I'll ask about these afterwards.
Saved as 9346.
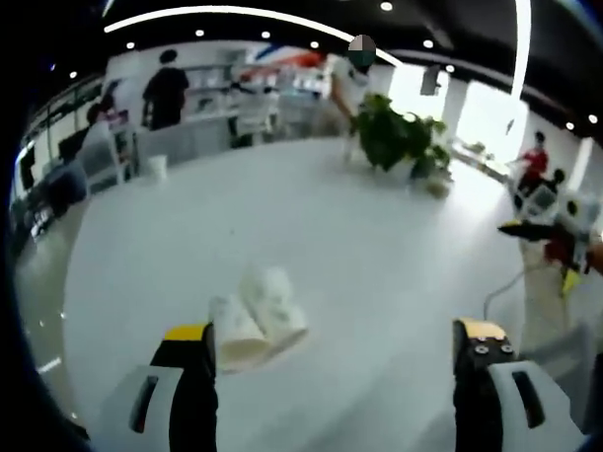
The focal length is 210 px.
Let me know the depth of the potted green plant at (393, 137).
Approximately 577 mm
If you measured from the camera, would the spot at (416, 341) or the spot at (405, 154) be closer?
The spot at (416, 341)
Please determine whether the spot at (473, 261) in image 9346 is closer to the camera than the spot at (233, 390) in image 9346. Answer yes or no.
No
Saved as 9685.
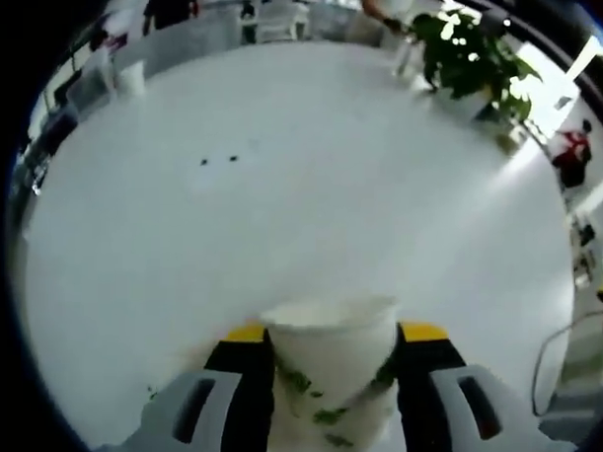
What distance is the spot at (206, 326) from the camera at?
Approximately 136 mm
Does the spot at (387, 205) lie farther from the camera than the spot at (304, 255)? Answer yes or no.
Yes
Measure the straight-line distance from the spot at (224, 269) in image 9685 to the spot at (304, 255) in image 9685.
Approximately 67 mm
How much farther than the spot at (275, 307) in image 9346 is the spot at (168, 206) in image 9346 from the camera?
Approximately 270 mm
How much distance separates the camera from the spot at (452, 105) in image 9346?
Approximately 3395 mm
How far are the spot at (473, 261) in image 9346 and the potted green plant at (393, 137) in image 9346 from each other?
Approximately 437 mm
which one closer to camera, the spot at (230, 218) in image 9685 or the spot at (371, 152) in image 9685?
The spot at (230, 218) in image 9685
